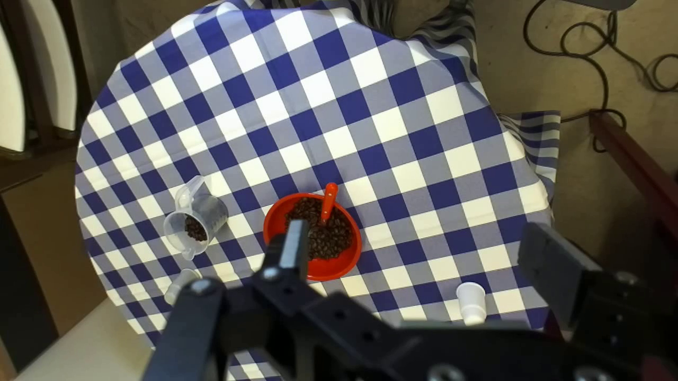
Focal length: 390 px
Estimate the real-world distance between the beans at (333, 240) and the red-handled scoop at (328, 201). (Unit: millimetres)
It's about 112mm.
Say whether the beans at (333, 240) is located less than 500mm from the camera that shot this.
No
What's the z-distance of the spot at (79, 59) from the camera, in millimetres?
I'd say 1096mm.
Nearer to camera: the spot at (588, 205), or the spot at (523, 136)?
That would be the spot at (523, 136).
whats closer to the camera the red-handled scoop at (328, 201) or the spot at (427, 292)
Going with the red-handled scoop at (328, 201).
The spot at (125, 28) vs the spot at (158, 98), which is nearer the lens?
That's the spot at (158, 98).
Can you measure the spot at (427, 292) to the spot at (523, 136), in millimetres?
Somewhere around 355mm.
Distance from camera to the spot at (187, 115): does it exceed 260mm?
Yes
